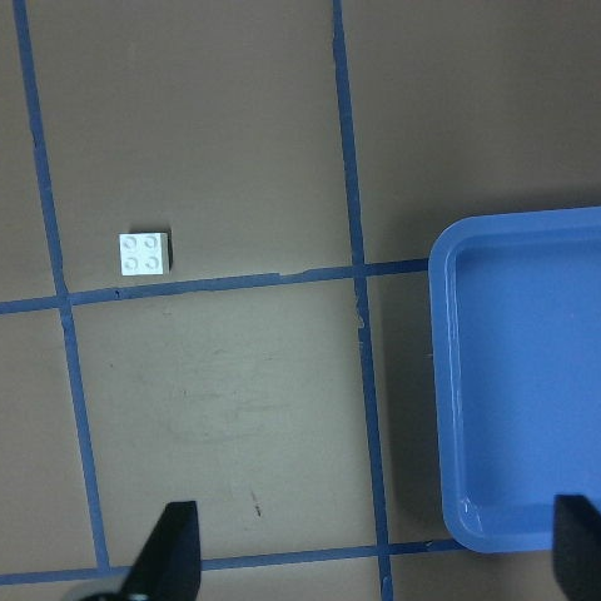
Query: Mirror this picture across its vertical midline: is the block at column 143, row 251 now left or right of centre?
Result: right
Query: Which way, left or right, should a helper shove the block at column 143, row 251, as seen by the camera, so the gap between it and the gripper grows?
Result: left
